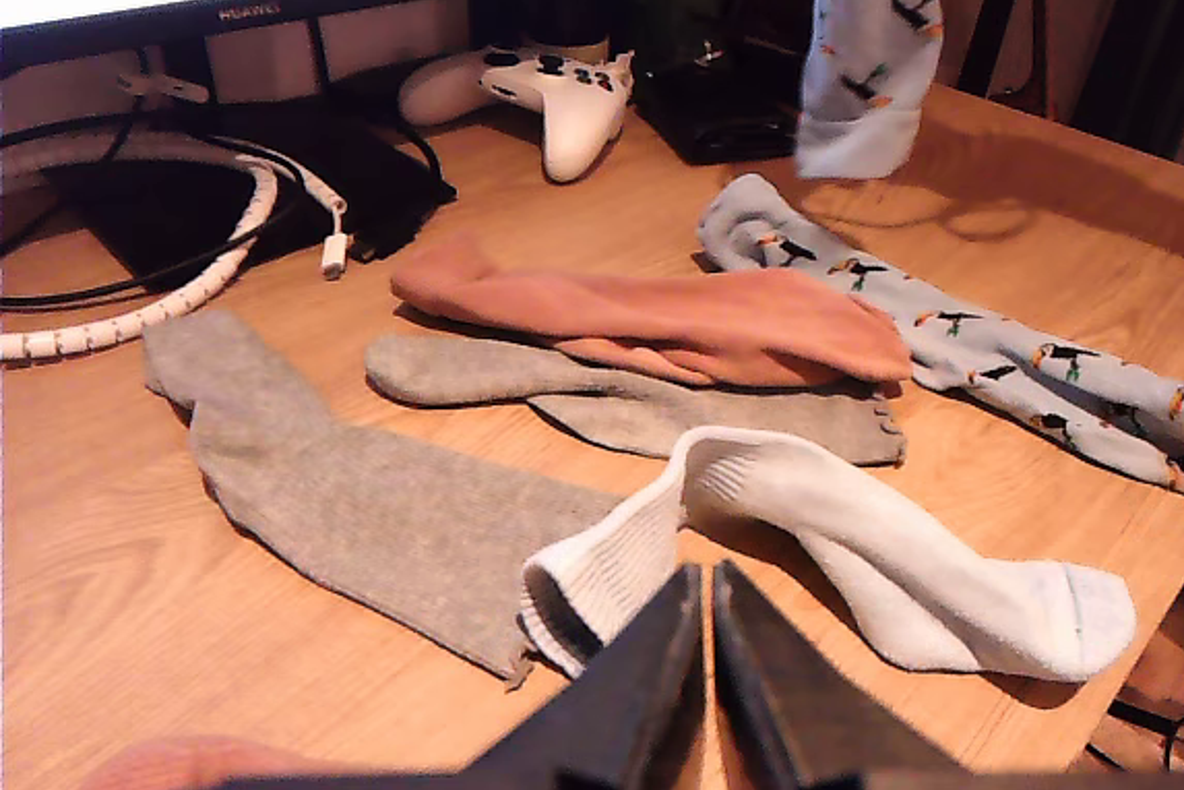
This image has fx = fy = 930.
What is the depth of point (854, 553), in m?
0.323
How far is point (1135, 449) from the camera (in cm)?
41.6
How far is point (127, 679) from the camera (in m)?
0.301
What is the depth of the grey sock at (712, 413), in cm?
41.2
